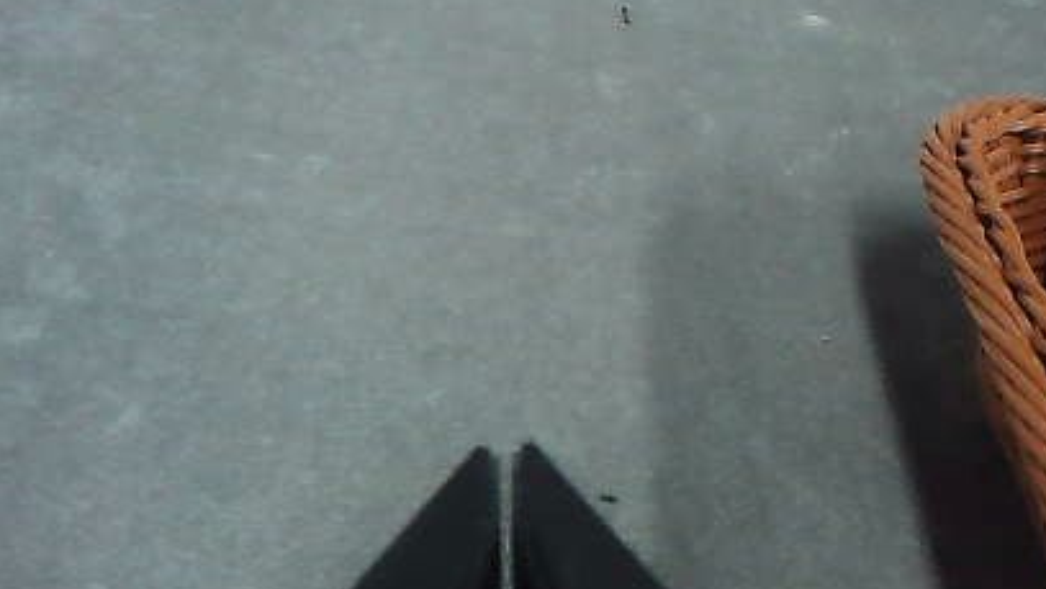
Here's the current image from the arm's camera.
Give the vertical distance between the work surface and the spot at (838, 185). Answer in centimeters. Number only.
0.0
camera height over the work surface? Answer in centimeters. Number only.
21.2
